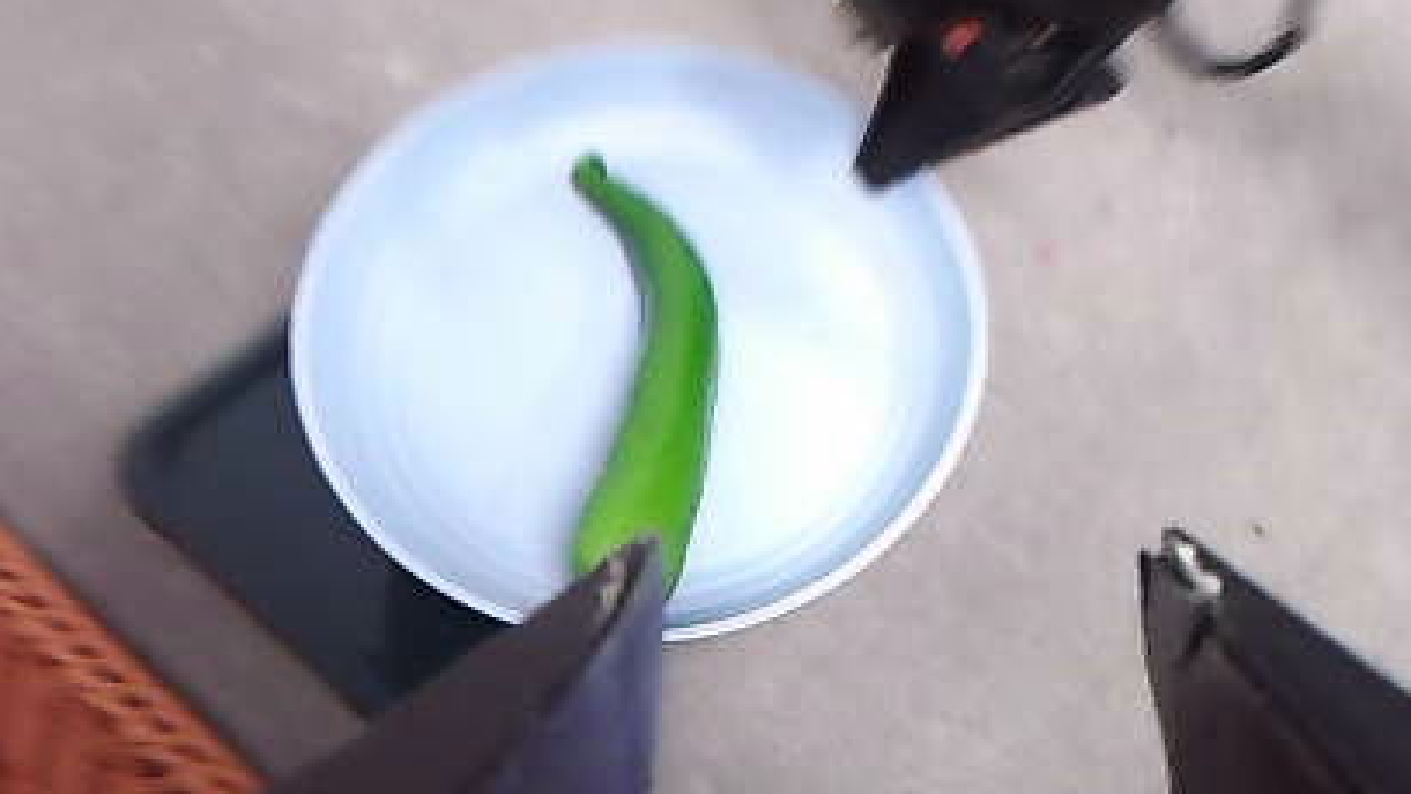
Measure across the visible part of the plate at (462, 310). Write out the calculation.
Physical size ~ 22.2 cm
Opposite edges: (297, 301), (983, 373)
Size in the image = sqrt((983 - 297)**2 + (373 - 301)**2) = 690 px
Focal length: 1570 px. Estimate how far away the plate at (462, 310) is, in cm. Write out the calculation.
Distance = focal length * physical size / size in the image = 1570 * 22.2 / 690 = 50.5 cm
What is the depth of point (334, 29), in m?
0.65
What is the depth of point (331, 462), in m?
0.47
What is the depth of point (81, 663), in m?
0.41
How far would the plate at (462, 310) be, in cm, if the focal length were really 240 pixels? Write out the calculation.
Distance = focal length * physical size / size in the image = 240 * 22.2 / 690 = 7.7 cm
